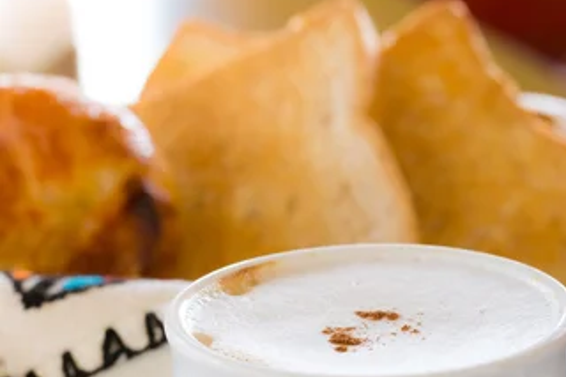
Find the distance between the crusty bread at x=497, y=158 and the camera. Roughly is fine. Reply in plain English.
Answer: 69 cm, roughly.
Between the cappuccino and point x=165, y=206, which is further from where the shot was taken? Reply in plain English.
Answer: Farther: point x=165, y=206
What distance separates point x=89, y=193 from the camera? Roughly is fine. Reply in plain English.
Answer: Estimated at 62 cm.
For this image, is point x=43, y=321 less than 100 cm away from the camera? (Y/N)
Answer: Y
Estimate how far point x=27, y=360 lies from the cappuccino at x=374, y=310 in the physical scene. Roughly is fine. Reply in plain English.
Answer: About 12 cm apart.
